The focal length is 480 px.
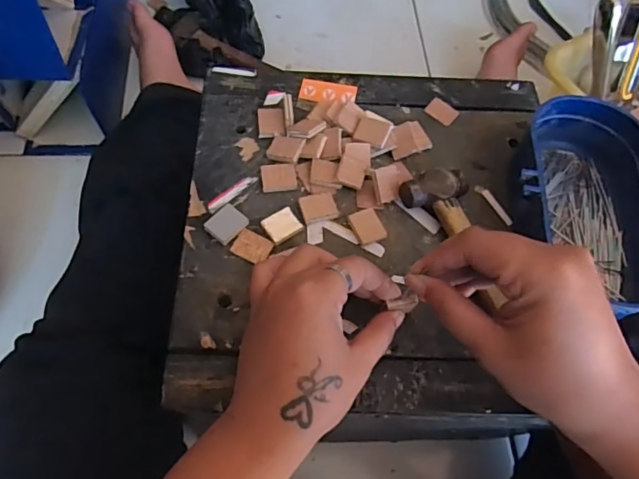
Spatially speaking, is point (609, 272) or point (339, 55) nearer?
point (609, 272)

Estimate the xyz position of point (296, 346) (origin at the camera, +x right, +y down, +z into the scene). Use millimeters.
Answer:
(-11, 53, 239)

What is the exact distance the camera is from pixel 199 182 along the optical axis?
347 millimetres

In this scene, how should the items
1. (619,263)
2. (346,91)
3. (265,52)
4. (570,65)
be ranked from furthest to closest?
(265,52) → (570,65) → (346,91) → (619,263)

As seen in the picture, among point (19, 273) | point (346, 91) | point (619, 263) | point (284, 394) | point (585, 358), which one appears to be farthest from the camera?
point (19, 273)

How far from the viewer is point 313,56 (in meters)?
0.712

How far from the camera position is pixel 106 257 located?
42.6 centimetres

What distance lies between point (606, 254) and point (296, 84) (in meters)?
0.264

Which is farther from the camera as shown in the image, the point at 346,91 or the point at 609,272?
the point at 346,91

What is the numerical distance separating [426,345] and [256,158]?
18.0 cm

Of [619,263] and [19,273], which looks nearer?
[619,263]

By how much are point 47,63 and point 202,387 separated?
0.375 m

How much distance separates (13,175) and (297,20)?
465 millimetres

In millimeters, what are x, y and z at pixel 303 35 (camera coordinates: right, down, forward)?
(-25, -311, 733)

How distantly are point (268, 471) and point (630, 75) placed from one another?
2.046 feet

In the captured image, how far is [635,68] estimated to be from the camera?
0.599 m

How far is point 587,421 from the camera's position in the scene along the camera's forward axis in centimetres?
21.8

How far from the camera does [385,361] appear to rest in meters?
0.299

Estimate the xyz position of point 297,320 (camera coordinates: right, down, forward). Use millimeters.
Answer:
(-11, 41, 242)

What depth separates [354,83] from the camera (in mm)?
403

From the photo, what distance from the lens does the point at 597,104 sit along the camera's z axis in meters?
0.351

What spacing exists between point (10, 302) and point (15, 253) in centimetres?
5.9

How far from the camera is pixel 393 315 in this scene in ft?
0.963
